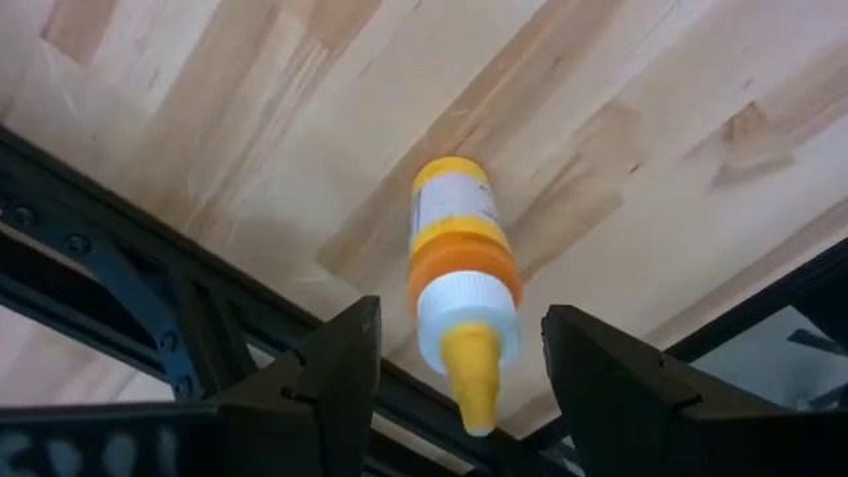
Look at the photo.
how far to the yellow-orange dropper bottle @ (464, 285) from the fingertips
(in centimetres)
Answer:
About 0.8 centimetres.
